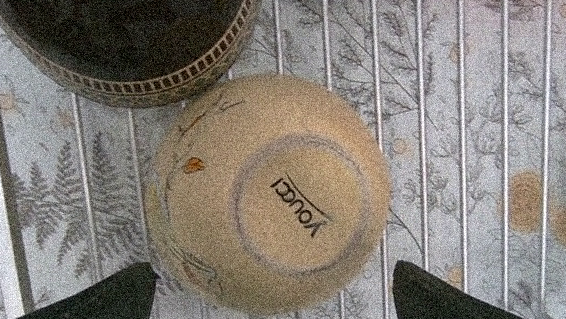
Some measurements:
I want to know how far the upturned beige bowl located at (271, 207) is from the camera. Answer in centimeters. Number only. 14.4
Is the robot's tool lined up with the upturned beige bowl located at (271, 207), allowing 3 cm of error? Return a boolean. True
